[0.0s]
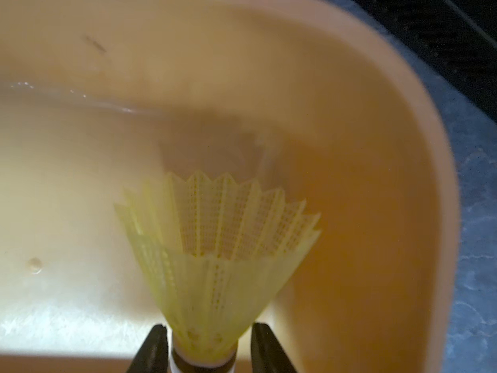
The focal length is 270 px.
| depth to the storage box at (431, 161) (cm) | 7.0 |
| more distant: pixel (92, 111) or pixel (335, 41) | pixel (92, 111) |
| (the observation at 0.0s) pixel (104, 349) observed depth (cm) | 10.9 |
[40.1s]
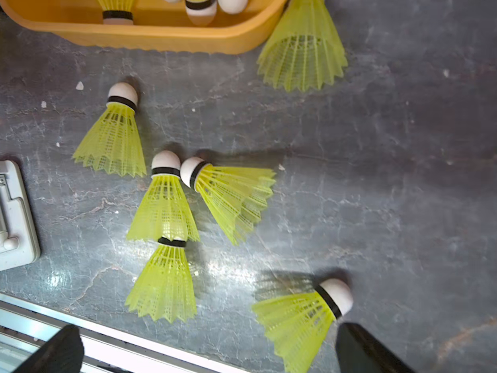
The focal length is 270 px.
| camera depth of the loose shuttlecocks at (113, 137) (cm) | 21.4 |
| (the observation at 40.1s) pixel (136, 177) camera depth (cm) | 25.9 |
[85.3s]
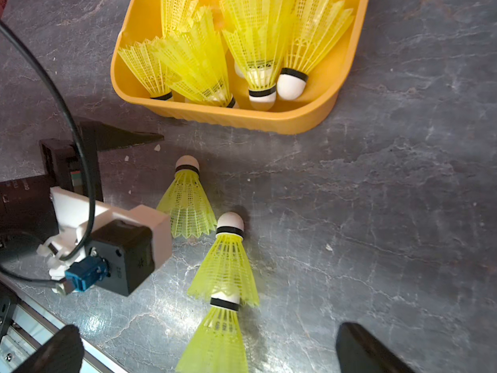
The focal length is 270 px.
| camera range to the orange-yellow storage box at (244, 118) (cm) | 22.7 |
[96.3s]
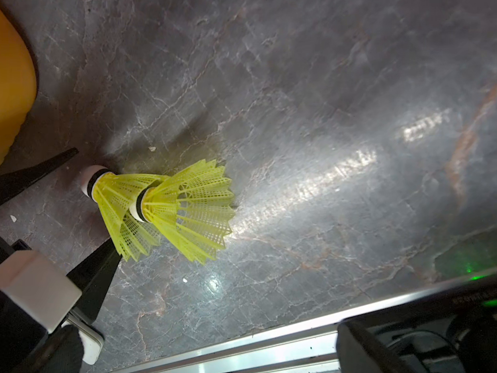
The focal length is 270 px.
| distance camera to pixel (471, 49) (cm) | 14.6 |
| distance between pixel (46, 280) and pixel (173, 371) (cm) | 28.4 |
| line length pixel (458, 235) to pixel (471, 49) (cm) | 9.9 |
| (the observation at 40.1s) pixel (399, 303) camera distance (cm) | 24.9 |
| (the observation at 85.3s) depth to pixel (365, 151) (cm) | 26.0 |
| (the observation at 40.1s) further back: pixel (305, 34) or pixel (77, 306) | pixel (77, 306) |
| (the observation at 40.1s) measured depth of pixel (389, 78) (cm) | 23.9 |
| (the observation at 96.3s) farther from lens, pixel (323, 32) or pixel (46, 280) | pixel (323, 32) |
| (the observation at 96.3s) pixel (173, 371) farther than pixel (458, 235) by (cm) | 14.1 |
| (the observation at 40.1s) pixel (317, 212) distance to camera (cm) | 24.9 |
